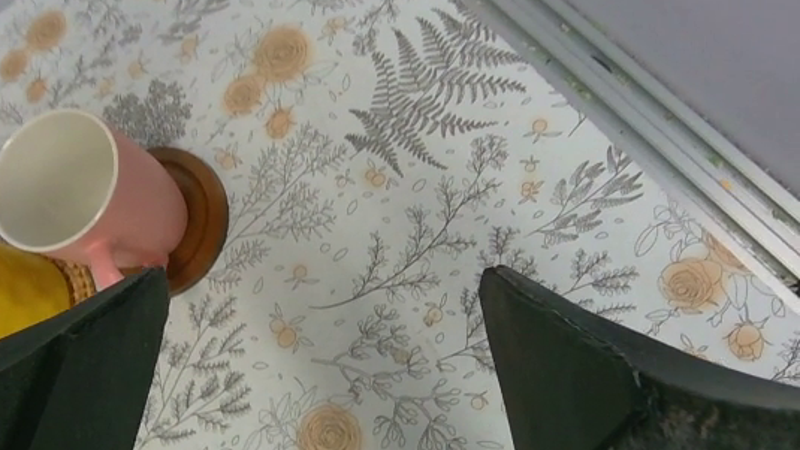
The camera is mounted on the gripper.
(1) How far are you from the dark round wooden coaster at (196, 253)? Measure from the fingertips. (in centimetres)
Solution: 26
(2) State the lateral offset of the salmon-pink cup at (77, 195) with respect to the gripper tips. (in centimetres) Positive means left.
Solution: +15
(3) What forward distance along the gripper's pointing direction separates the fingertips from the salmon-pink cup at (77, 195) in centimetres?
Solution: 15
